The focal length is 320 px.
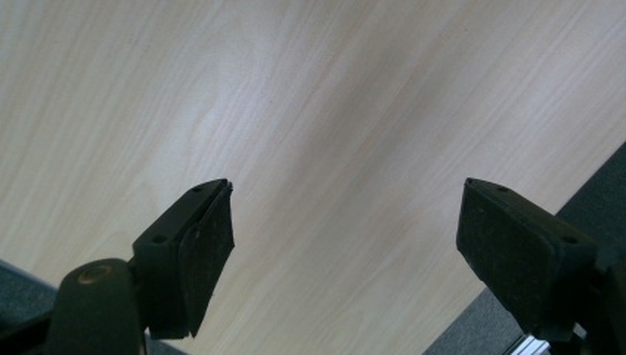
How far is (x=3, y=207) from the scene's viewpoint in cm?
22.5

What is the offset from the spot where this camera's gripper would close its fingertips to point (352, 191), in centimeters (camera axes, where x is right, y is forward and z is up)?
(1.8, 11.4, -0.2)

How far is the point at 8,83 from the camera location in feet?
0.657

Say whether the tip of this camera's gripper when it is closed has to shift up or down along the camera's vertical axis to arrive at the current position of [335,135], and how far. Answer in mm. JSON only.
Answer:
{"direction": "up", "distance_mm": 36}

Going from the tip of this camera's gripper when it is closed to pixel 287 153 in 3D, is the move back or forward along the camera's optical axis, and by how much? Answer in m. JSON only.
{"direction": "forward", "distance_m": 0.105}

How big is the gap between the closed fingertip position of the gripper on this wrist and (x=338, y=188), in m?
0.113

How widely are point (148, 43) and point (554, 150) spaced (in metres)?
0.276

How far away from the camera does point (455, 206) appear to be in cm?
23.1

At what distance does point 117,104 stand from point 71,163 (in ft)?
0.180

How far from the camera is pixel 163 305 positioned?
67mm

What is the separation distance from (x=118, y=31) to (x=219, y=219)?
0.565 ft

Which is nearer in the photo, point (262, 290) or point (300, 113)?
point (300, 113)

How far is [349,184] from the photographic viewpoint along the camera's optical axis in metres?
0.226

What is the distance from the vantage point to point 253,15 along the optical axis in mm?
193

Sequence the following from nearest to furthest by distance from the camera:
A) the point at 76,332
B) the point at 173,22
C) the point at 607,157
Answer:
1. the point at 76,332
2. the point at 173,22
3. the point at 607,157

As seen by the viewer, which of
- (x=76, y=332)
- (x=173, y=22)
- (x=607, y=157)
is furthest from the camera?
(x=607, y=157)

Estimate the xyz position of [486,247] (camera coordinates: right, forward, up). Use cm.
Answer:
(4.7, 8.6, -1.9)

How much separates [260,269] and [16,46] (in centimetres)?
21.2

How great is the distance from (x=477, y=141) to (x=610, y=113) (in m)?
0.088

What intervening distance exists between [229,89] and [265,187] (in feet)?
0.227

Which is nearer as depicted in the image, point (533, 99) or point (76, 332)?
point (76, 332)

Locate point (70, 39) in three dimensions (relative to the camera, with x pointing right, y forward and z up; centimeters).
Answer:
(-14.8, 19.4, 8.4)

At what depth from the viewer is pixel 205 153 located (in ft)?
0.714

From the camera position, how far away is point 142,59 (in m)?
0.198

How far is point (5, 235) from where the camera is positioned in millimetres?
232

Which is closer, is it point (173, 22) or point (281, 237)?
point (173, 22)

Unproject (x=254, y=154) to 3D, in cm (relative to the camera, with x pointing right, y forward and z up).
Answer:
(-4.0, 21.9, 1.6)
